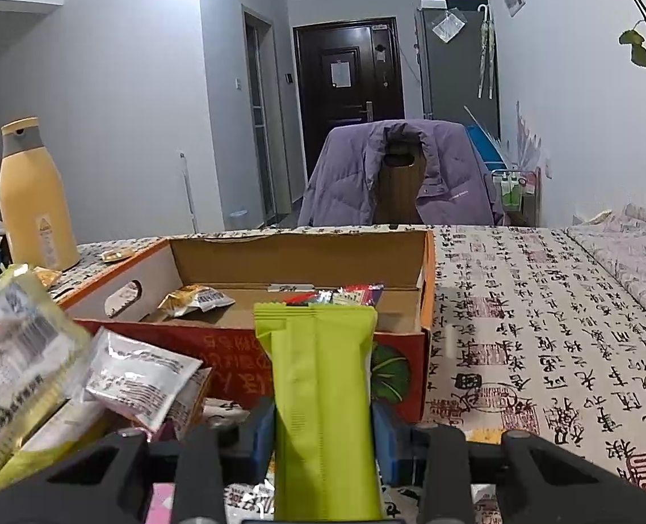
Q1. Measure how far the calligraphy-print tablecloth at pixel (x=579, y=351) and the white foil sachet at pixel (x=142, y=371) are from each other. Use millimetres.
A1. roughly 345 mm

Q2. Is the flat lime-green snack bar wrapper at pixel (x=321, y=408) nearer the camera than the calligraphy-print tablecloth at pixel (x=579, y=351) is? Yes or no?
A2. yes

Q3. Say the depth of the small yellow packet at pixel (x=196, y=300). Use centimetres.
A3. roughly 43.4 cm

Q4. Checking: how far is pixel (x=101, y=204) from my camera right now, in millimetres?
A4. roughly 3079 mm

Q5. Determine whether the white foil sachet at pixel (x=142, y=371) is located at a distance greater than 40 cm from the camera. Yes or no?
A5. no

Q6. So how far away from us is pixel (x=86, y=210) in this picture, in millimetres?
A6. roughly 3116 mm

